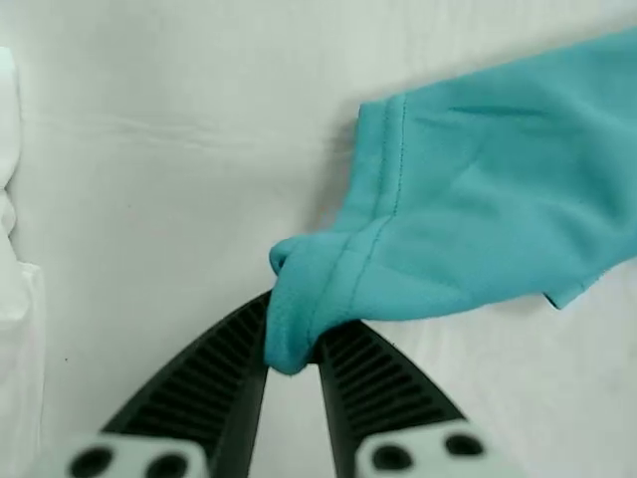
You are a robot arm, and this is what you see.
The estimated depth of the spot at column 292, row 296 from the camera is 12 cm.
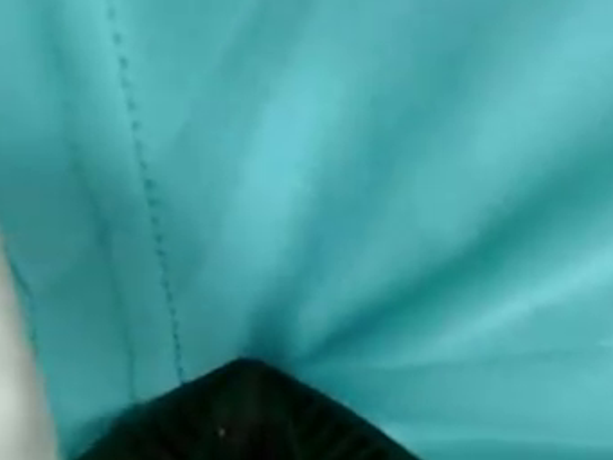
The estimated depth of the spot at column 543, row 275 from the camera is 12 cm.
